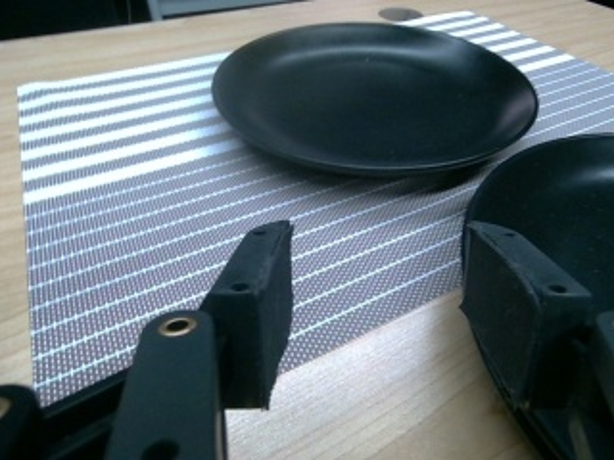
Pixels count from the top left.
What distance separates the surface at (490, 27) from the camera in centimeters? 42.2 cm
The surface at (438, 179) — depth in centimeters? 23.9 cm
What distance separates the surface at (392, 311) from the camera in centimeters? 17.6 cm
Less than 10 cm from the camera: is that where the surface at (350, 114) is? (Y/N) N
What depth does the camera see the surface at (12, 288) at in centimeters? 19.1 cm
Which is farther away in this picture, the surface at (609, 114) or the surface at (311, 395)? The surface at (609, 114)
